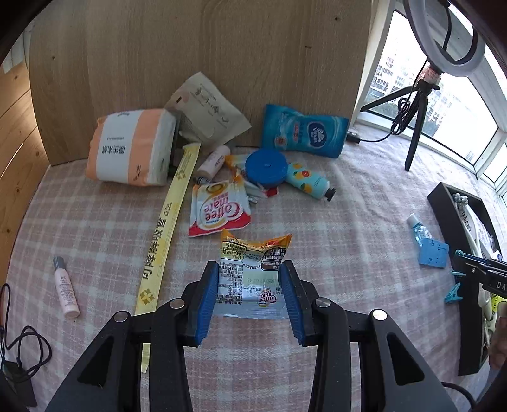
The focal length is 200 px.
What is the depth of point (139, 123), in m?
0.17
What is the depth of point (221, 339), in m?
0.14
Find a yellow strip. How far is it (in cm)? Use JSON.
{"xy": [168, 228], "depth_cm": 16.9}
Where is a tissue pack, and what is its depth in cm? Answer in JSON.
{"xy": [133, 149], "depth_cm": 16.8}
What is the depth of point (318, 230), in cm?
20.0
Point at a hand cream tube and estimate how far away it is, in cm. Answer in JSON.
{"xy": [309, 180], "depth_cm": 21.3}
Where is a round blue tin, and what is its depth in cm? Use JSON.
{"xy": [266, 168], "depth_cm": 21.5}
